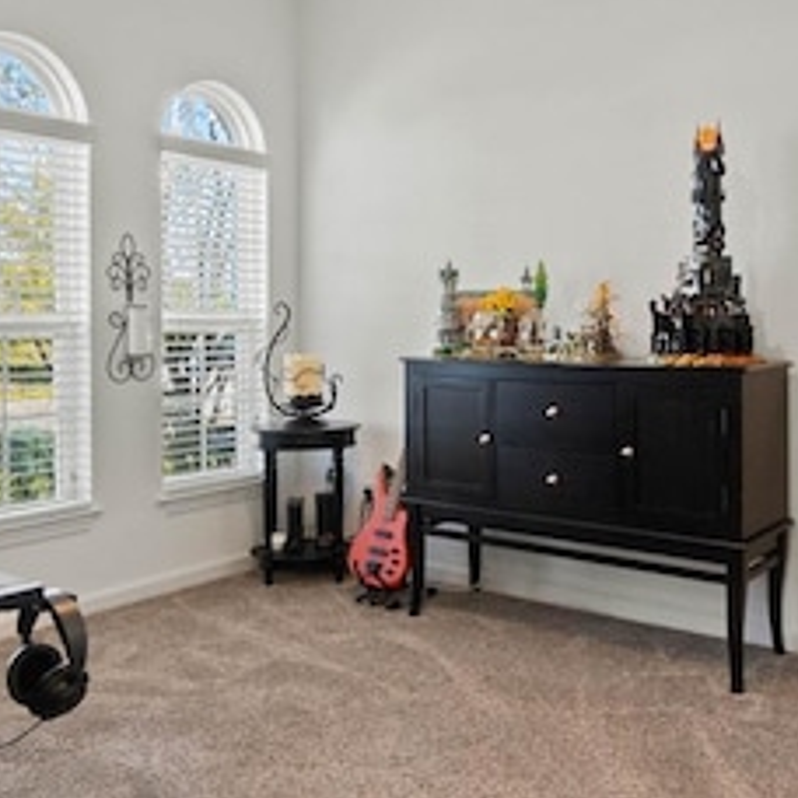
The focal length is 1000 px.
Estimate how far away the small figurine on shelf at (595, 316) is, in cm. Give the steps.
Edge pixels: (598, 281), (606, 362)
Physical size ~ 31.5 cm
Size in the image = sqrt((606 - 598)**2 + (362 - 281)**2) = 81 px
Distance from the camera = focal length * physical size / size in the image = 1000 * 31.5 / 81 = 388.9 cm
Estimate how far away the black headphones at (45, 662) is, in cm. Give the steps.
Edge pixels: (47, 590), (46, 720)
Physical size ~ 22.2 cm
Size in the image = sqrt((47 - 46)**2 + (720 - 590)**2) = 130 px
Distance from the camera = focal length * physical size / size in the image = 1000 * 22.2 / 130 = 170.8 cm
